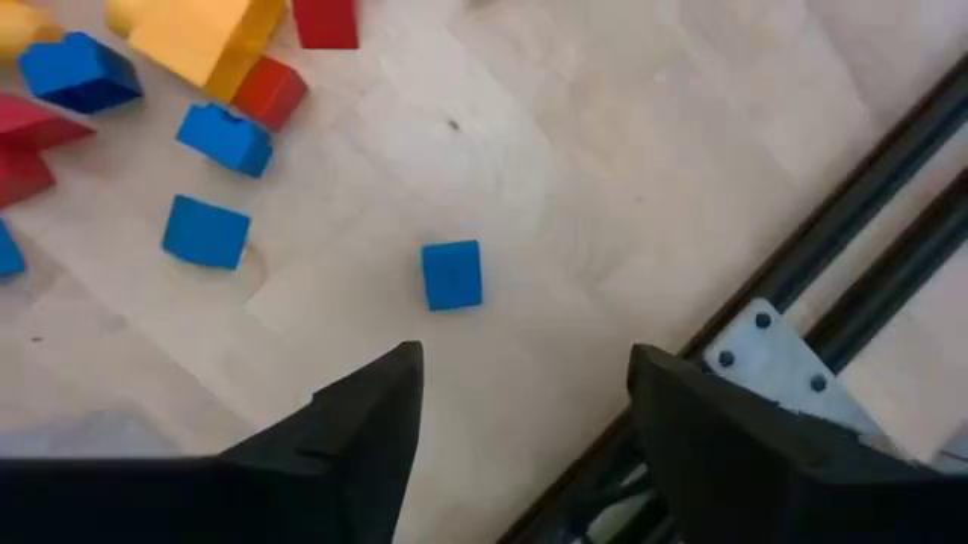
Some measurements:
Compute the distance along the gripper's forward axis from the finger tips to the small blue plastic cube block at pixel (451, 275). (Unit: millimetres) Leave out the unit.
166
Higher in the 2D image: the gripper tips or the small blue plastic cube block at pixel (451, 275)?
The small blue plastic cube block at pixel (451, 275).
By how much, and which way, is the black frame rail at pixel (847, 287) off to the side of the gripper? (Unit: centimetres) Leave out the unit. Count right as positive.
22.2
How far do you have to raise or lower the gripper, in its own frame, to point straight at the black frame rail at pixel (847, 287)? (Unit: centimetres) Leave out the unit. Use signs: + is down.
6.2
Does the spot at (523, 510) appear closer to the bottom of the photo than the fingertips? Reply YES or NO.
YES.
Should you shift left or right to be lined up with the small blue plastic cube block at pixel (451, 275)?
left
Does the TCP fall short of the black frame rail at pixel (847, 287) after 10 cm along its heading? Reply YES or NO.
YES.
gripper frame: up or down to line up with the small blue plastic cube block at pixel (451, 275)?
down
